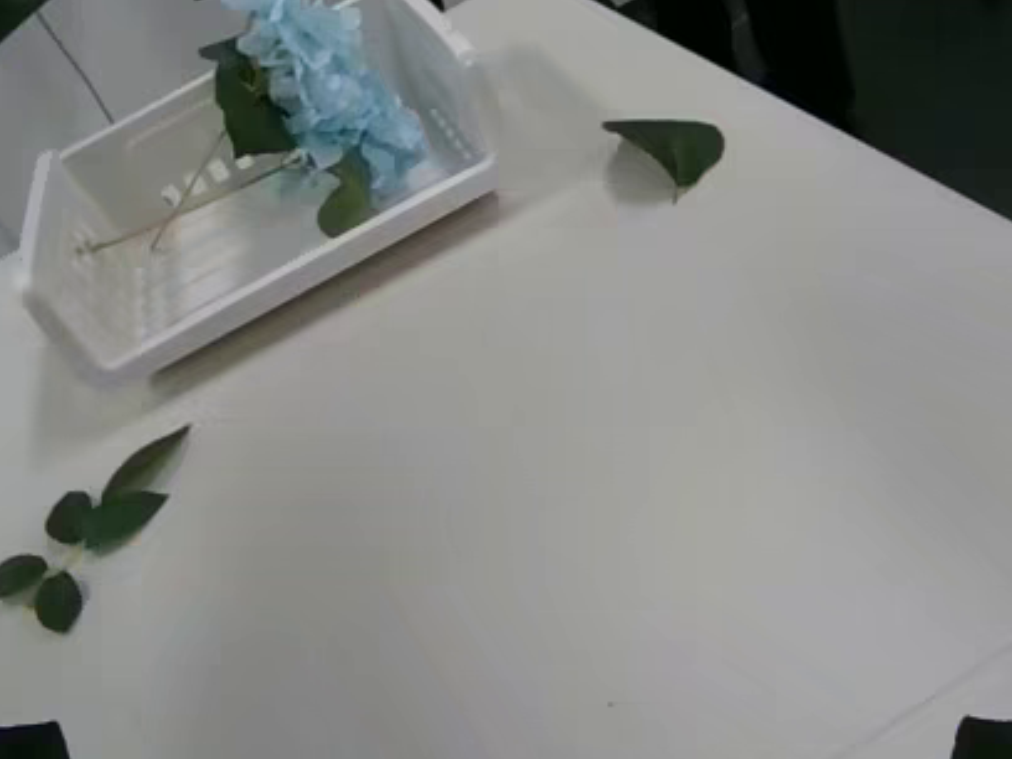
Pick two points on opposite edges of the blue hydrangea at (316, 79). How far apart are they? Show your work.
Actual size ≈ 8.5 cm
Edge pixels: (276, 104), (363, 51)
Size in the image = √((363 - 276)² + (104 - 51)²) = 102 px
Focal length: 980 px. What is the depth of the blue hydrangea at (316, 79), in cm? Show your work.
Depth = focal length × actual size / size in the image = 980 × 8.5 / 102 = 81.7 cm
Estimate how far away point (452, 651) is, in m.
0.460
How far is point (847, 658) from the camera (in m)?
0.388
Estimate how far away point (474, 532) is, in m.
0.511
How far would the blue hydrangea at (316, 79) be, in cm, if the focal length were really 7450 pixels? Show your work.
Depth = focal length × actual size / size in the image = 7450 × 8.5 / 102 = 620.8 cm
